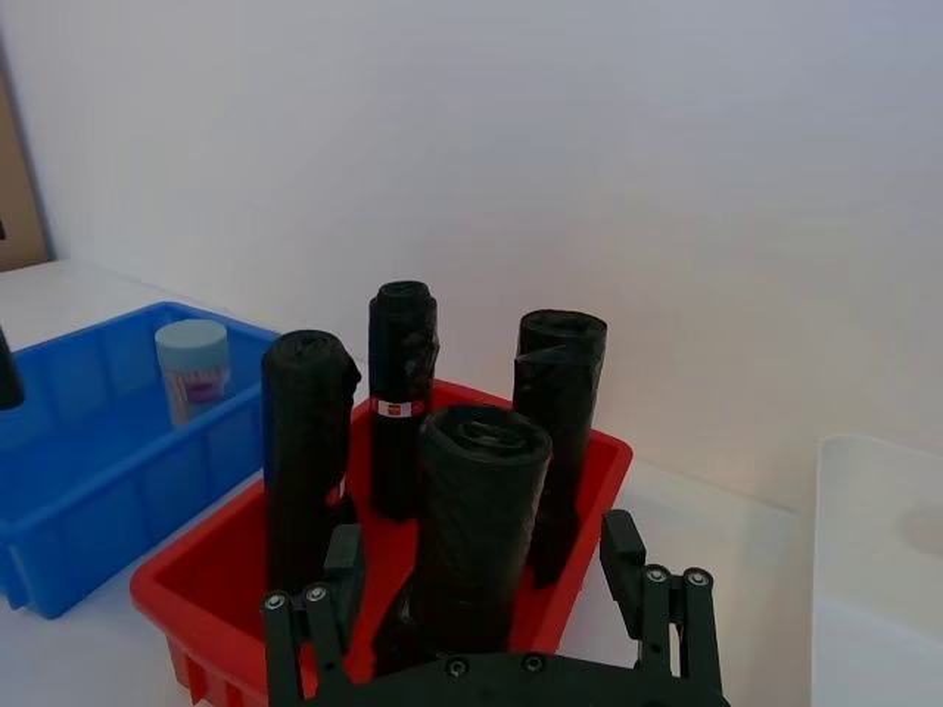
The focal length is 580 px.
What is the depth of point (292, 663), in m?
0.125
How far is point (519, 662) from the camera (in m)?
0.113
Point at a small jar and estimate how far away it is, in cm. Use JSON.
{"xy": [192, 345], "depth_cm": 42.0}
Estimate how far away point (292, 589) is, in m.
0.299
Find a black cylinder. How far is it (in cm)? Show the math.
Pixel: (310, 374)
Edges: (265, 462), (345, 462)
Size in pixels = 345 − 265 = 80 px
Real size ≈ 3.6 cm
Distance from the camera = focal length × real size / size in pixels = 580 × 3.6 / 80 = 26.1 cm
